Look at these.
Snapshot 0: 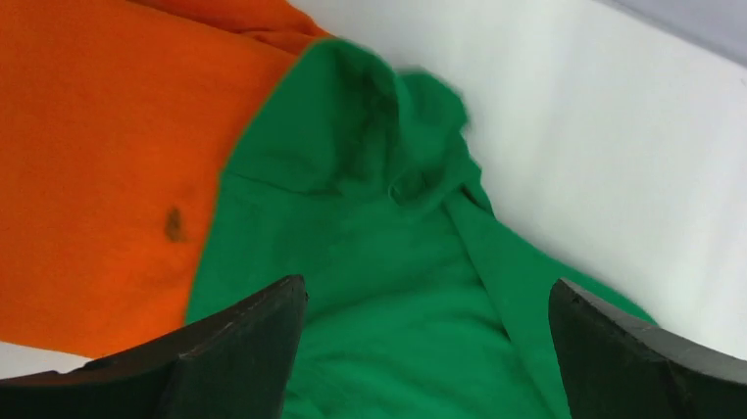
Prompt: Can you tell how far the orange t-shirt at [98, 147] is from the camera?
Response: 9.0 inches

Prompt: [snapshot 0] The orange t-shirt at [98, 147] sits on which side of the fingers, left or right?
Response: Left

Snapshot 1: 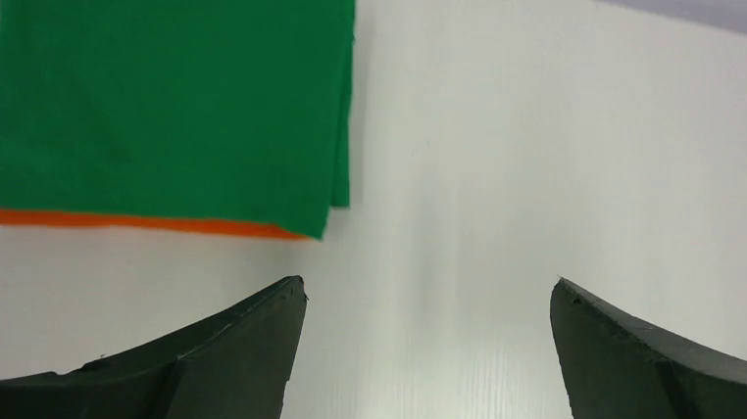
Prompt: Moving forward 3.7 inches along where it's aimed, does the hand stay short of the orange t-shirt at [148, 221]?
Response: Yes

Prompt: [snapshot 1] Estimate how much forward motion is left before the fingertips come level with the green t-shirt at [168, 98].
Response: 8.5 inches

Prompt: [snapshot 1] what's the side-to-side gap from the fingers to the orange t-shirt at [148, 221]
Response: 8.5 inches to the left

